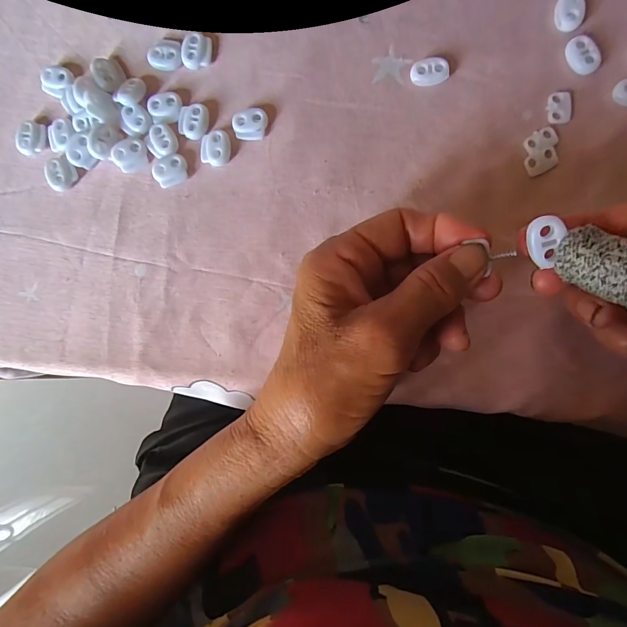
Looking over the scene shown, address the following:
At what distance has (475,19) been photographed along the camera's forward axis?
9.26 inches

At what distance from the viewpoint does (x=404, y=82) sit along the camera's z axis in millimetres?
239

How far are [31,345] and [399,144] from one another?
10.55 inches

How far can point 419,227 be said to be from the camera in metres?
0.179

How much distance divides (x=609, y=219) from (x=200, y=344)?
0.217m

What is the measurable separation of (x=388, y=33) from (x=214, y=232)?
6.44 inches

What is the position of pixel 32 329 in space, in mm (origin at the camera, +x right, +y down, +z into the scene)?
(-184, 10, 255)

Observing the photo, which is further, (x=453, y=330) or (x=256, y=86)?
(x=256, y=86)

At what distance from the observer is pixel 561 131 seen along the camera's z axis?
22.6 cm

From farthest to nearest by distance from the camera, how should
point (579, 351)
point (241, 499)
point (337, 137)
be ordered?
point (337, 137)
point (579, 351)
point (241, 499)

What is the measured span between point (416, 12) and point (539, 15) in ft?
0.236

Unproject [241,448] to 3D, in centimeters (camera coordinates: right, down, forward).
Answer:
(-3.0, 5.7, 16.4)

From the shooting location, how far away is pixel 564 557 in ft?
0.623

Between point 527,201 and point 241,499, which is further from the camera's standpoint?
point 527,201

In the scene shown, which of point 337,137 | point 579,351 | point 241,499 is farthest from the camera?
point 337,137

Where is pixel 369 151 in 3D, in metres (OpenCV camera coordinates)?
(0.034, -0.099, 0.237)

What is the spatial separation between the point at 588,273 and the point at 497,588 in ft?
0.454

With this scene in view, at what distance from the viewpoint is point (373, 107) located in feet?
0.786

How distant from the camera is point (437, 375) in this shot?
0.733 ft

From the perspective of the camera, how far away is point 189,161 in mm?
249

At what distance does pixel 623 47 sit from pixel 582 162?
0.235 feet

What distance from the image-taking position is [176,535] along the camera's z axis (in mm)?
178

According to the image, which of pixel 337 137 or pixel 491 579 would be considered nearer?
pixel 491 579
